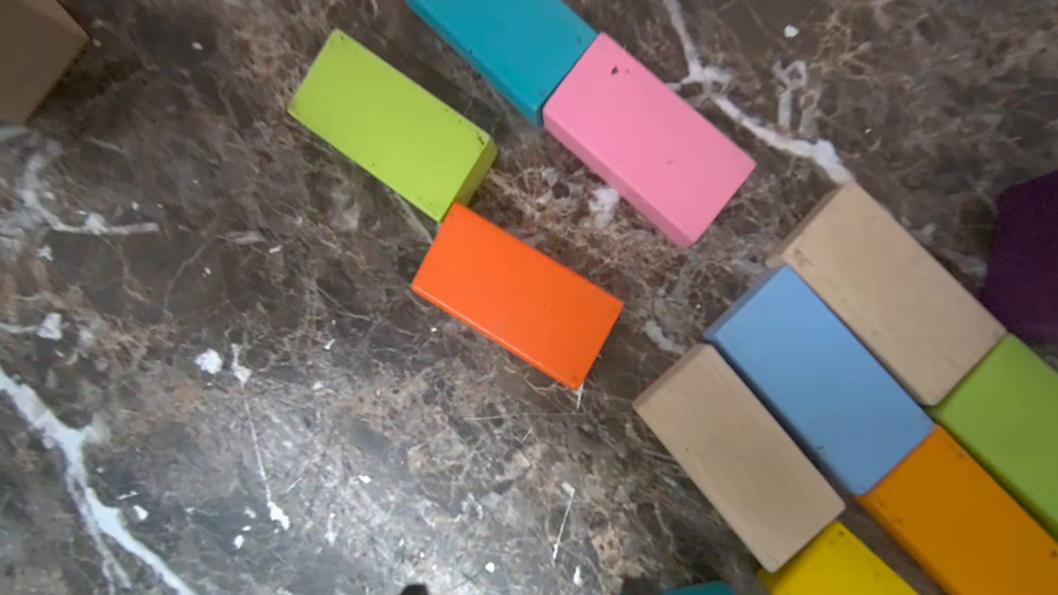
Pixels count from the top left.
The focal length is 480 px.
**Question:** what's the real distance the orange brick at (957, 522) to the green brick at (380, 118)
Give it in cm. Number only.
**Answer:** 20.5

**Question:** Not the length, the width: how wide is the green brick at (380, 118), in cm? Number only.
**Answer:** 3.0

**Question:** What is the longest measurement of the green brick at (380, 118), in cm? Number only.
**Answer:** 6.4

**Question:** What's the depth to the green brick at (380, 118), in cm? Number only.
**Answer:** 15.3

